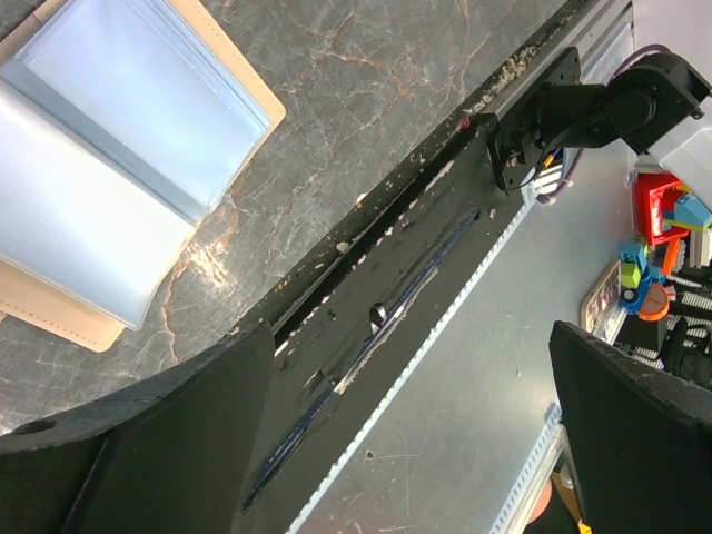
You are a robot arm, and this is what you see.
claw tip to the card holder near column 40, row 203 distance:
15.6 cm.
